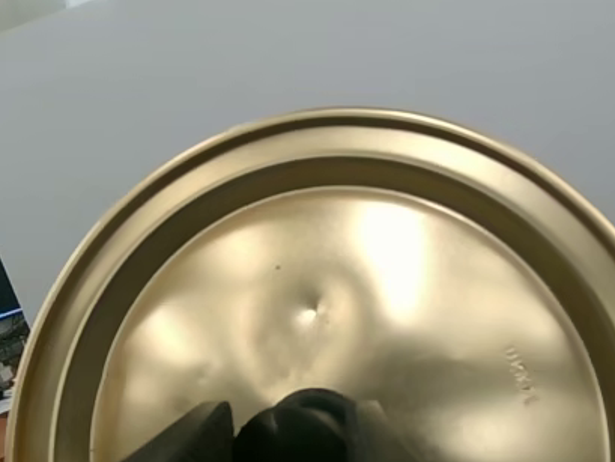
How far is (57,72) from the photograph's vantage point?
0.59 m

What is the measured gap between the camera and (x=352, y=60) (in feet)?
1.69

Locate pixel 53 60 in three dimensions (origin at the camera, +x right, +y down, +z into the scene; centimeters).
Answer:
(-24.3, -16.2, 59.4)

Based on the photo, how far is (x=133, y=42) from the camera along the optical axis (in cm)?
57.0

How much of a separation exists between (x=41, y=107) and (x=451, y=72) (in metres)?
0.40

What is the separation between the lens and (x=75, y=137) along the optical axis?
0.60 metres

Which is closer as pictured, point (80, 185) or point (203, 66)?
point (203, 66)

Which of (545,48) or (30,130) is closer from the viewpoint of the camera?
(545,48)

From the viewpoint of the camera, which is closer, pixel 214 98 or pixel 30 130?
pixel 214 98

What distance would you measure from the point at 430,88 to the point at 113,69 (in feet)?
0.98

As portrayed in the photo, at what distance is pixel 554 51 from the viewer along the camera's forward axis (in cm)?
47.1

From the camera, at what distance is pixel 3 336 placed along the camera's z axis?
135.36 inches

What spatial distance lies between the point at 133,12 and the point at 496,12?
1.070ft

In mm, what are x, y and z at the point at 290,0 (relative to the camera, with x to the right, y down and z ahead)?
(-13, -199, 525)

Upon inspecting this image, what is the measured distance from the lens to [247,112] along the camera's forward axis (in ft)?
1.79

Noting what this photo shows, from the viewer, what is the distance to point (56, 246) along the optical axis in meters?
0.61

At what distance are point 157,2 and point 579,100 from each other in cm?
38.2
